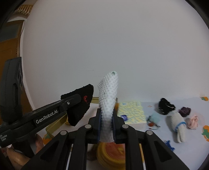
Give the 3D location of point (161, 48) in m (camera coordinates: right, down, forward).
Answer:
(0.244, -0.175, 0.253)

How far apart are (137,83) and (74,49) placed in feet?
1.21

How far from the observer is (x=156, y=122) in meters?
0.22

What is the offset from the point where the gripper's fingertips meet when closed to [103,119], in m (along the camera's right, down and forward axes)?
(-0.003, 0.004, -0.027)

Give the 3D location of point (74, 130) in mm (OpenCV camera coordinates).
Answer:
(-109, 147, 249)

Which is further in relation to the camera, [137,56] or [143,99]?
[143,99]

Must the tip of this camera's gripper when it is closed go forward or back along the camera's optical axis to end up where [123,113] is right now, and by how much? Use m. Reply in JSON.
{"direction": "forward", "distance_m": 0.107}

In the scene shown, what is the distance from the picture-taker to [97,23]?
28.7 centimetres

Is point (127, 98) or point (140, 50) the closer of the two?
point (140, 50)

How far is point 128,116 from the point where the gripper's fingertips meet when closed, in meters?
0.12

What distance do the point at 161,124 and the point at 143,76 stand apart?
21.9 centimetres

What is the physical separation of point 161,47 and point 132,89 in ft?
0.81

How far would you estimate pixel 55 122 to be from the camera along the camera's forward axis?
0.828 ft

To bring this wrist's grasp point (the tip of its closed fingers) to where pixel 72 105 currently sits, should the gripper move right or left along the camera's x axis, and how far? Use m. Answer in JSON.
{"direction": "left", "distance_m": 0.066}

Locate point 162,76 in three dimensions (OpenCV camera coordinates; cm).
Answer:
(26.6, -5.7, 29.8)

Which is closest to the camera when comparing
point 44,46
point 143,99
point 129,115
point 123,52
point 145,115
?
point 129,115

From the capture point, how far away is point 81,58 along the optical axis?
391 mm

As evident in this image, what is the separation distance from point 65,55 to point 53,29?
0.25m

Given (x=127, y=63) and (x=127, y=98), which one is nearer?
(x=127, y=63)

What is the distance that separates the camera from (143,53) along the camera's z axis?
292mm

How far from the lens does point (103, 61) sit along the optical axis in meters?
0.36

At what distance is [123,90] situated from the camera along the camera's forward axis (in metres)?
0.39

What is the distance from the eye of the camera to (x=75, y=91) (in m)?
0.17

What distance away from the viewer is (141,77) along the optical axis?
1.103ft

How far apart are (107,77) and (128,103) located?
0.19m

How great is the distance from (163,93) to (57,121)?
495 mm

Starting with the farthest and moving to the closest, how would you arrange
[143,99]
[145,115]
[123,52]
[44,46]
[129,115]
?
1. [44,46]
2. [143,99]
3. [123,52]
4. [145,115]
5. [129,115]
